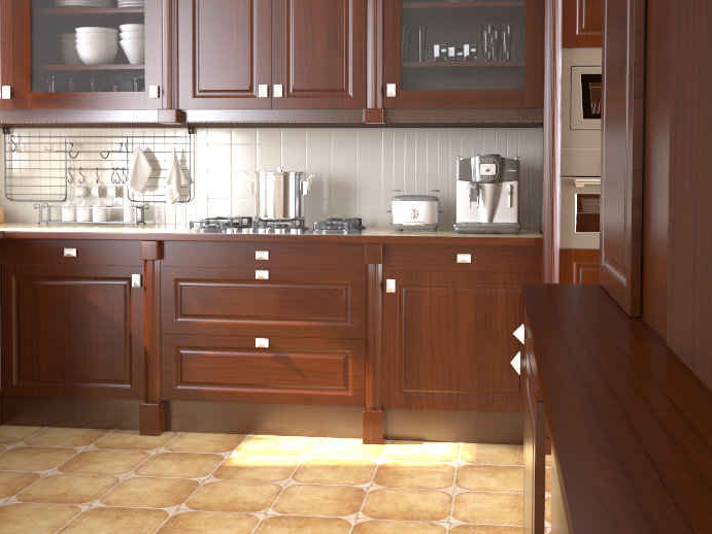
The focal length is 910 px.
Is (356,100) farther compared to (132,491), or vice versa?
(356,100)

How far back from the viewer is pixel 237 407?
3.73 metres

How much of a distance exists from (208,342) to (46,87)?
1.27 metres

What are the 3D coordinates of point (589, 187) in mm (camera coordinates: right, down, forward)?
(887, -302, 3407)

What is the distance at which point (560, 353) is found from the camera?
1.29m

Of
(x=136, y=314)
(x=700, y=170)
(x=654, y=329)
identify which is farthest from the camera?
(x=136, y=314)

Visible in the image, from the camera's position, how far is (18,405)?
12.7ft

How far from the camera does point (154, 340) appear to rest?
3705 mm

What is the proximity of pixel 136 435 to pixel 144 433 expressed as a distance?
0.12 feet

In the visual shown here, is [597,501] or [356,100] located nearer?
[597,501]

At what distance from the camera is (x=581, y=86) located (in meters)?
3.38

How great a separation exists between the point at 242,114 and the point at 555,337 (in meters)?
2.54

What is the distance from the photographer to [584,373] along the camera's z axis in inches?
45.7

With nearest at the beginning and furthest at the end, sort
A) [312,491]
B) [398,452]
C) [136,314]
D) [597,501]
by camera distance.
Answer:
1. [597,501]
2. [312,491]
3. [398,452]
4. [136,314]

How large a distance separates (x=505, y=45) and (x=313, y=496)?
1832 mm

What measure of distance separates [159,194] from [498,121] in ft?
5.44

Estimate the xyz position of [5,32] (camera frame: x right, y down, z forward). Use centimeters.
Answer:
(-147, -98, 382)

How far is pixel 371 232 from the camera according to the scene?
3.68m

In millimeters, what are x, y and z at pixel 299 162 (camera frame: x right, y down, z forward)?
(-258, -479, 4153)

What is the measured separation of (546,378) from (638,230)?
0.55m

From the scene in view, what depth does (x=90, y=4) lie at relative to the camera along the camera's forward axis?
12.3ft

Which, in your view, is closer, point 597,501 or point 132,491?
point 597,501

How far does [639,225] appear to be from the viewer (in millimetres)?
1575
